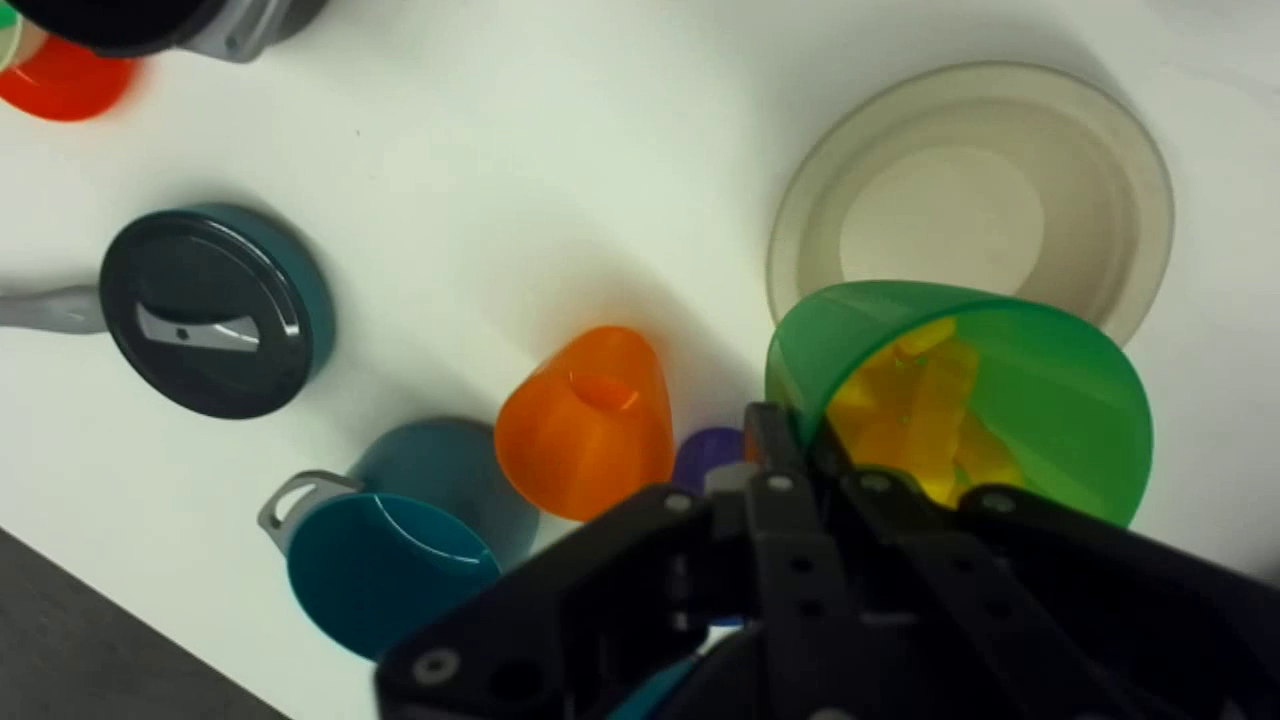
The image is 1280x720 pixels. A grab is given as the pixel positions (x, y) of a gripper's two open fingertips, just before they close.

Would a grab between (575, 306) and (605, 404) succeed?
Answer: Yes

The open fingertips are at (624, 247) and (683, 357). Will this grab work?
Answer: No

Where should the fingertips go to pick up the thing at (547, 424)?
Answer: [[522, 347], [613, 502]]

